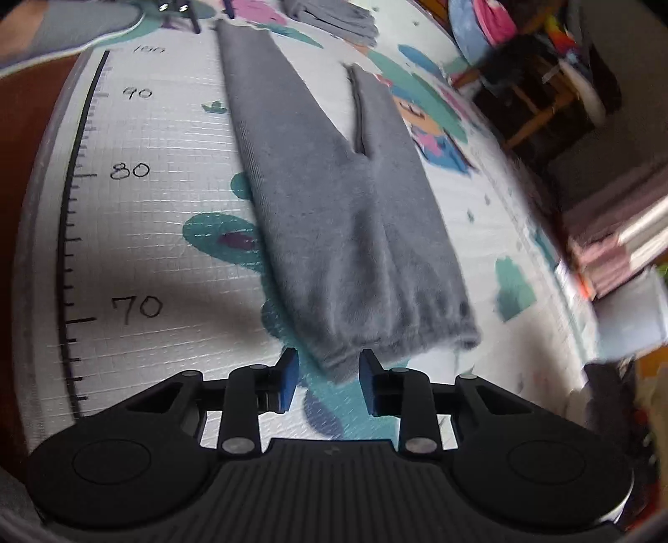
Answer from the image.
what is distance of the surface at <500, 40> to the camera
Somewhere near 32.9 inches.

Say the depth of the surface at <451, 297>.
Approximately 11.2 inches.

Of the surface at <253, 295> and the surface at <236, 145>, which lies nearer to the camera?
The surface at <253, 295> sits closer.

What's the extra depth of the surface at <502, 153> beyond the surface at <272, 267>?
28.8 inches farther.

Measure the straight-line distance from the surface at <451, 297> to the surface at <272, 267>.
~6.9 inches

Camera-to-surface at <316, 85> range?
Estimated at 14.5 inches.

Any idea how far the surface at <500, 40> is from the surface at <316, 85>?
The distance is about 44.2 inches.

